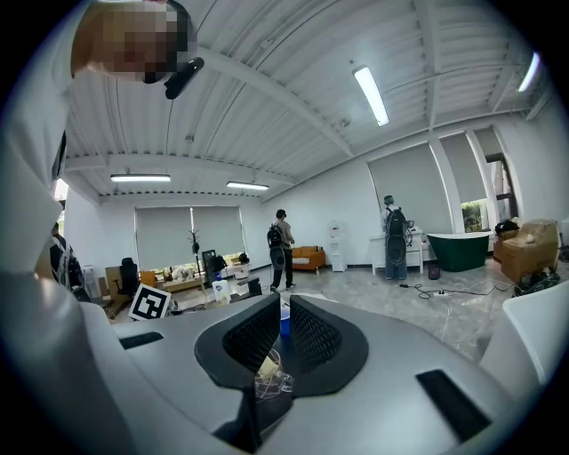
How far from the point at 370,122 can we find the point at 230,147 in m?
2.624

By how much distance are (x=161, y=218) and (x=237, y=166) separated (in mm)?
2789

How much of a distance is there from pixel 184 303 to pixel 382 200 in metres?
4.870

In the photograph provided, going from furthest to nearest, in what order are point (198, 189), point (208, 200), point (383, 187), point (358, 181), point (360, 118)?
point (208, 200) → point (198, 189) → point (358, 181) → point (383, 187) → point (360, 118)

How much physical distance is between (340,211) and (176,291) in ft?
16.292

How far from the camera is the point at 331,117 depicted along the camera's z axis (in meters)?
1.769

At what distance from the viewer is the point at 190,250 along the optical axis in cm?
353.1

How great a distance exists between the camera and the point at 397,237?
5.728 ft

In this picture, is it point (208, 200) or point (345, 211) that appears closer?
point (345, 211)

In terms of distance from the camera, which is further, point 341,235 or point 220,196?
point 220,196

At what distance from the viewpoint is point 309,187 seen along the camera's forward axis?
3898 mm

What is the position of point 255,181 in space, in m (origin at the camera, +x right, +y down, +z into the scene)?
(-0.941, -1.418, 3.880)

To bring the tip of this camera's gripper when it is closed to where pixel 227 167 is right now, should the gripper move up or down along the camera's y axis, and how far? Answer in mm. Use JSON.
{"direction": "up", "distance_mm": 1346}

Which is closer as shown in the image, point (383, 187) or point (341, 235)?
point (383, 187)

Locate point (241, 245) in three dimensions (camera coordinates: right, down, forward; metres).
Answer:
(-1.617, 0.616, 4.626)

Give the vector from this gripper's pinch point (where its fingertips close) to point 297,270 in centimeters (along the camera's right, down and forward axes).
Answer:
(31.9, 117.8, 369.9)

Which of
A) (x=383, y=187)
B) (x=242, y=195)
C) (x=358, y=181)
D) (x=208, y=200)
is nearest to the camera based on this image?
(x=383, y=187)

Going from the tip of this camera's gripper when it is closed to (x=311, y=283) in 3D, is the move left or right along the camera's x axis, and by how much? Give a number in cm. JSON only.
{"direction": "right", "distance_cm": 52.6}

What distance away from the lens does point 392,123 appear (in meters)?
1.819

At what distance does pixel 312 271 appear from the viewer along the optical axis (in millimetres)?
3431

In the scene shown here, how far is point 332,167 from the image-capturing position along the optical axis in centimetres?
314.5

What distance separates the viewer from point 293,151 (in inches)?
103.60

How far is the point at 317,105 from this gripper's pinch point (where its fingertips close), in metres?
2.362

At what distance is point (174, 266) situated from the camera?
10.345 feet

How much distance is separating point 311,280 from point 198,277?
2.721 metres

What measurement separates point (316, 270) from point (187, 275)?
11.486ft

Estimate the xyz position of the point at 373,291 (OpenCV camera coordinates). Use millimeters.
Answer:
(1316, 959, 1709)
